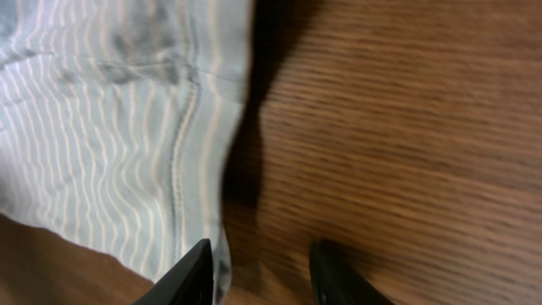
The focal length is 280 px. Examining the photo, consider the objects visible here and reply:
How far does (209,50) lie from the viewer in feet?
0.29

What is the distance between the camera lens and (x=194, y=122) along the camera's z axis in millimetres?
98

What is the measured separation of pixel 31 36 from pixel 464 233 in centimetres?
18.4

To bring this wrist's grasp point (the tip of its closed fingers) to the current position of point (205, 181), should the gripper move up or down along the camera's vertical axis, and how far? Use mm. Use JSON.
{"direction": "up", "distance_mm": 23}

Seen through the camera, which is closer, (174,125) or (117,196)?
(174,125)

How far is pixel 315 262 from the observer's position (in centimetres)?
8.6

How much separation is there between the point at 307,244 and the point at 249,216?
0.02 meters

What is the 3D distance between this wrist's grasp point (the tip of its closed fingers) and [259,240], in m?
0.01

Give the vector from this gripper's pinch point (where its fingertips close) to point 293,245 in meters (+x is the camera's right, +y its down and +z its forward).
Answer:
(0.009, -0.001, 0.005)

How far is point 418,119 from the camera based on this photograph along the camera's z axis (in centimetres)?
7.4

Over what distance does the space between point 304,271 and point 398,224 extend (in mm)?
39

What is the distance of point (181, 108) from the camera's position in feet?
0.32

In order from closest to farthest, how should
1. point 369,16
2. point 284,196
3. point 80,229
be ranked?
point 369,16 < point 284,196 < point 80,229

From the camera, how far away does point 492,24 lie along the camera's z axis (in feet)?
0.20

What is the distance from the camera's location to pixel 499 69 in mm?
64

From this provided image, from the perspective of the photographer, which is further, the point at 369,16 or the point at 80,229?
the point at 80,229

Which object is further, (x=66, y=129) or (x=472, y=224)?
(x=66, y=129)

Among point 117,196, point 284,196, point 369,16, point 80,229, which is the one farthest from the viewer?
point 80,229

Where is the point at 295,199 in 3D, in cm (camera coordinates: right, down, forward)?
(1.0, 1.7, 9.5)

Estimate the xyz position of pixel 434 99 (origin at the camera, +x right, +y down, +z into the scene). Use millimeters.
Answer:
(43, -14, 71)

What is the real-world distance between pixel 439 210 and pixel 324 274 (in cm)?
3.7

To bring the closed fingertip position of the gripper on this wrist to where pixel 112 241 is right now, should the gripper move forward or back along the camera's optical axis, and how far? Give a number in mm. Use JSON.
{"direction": "forward", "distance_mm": 44}

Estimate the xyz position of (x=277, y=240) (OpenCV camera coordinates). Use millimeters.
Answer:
(3, 33, 102)

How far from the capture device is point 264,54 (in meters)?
0.09

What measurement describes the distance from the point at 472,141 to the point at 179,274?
8.1 cm

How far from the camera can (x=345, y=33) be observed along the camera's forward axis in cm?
7.6
